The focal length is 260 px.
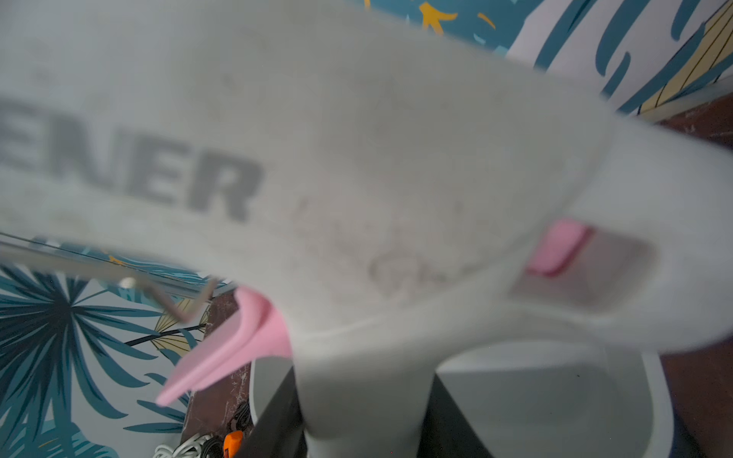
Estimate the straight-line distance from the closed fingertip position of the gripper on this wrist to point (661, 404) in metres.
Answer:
0.230

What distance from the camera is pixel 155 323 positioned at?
2.173 ft

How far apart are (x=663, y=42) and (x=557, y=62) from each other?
0.106 metres

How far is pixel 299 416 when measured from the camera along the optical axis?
72mm

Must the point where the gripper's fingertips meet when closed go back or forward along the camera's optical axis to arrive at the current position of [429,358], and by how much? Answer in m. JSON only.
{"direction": "back", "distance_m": 0.039}

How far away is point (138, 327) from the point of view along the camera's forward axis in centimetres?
62.8

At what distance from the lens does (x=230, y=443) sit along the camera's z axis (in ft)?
1.440

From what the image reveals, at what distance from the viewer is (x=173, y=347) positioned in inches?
26.68

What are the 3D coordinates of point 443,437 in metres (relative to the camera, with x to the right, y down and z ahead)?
(0.020, 0.048, 0.063)

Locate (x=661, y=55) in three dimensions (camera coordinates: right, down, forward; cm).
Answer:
(33.6, -17.7, 28.7)

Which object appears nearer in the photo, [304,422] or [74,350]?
[304,422]

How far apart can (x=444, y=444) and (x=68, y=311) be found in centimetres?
80.6

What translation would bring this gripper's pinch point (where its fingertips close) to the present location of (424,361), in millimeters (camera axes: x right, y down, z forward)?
(13, -23, -39)

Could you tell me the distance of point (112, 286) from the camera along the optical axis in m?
0.613

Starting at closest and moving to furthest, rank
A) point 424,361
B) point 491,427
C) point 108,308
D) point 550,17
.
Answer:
point 424,361 < point 550,17 < point 491,427 < point 108,308

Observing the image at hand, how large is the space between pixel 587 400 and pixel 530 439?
0.215ft

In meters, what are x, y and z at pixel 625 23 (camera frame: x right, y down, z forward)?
(0.270, -0.191, 0.261)

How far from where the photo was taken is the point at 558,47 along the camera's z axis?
10.86 inches

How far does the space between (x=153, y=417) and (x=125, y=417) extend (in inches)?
2.17

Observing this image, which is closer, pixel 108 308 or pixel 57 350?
pixel 57 350

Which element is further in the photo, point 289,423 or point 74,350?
point 74,350

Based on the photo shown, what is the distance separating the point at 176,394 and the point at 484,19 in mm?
350

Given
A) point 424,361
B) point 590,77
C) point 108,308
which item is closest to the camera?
point 424,361

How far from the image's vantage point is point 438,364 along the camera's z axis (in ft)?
0.191

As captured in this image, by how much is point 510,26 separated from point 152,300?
2.909 ft

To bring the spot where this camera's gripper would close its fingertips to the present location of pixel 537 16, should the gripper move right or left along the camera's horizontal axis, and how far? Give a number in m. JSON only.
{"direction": "right", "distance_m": 0.174}

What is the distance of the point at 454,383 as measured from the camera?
0.319m
